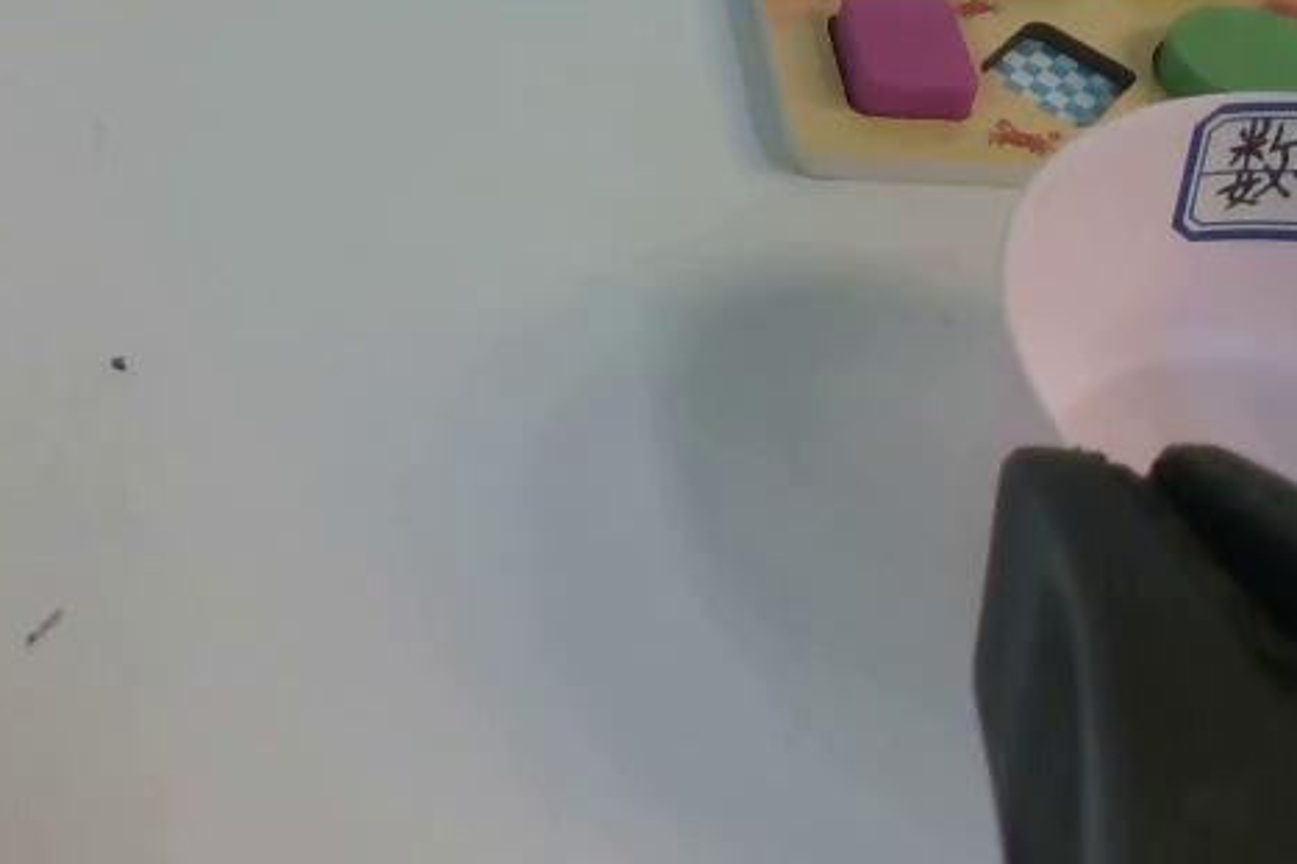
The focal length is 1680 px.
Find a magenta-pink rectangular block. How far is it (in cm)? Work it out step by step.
Pixel: (898, 43)
Edge pixels: (837, 54), (967, 54)
Apparent size = 967 - 837 = 130 px
True size ≈ 2.6 cm
Distance from the camera = focal length · true size / apparent size = 1680 · 2.6 / 130 = 33.6 cm
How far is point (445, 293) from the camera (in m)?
0.297
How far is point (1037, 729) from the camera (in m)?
0.105
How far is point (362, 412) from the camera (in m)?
0.275
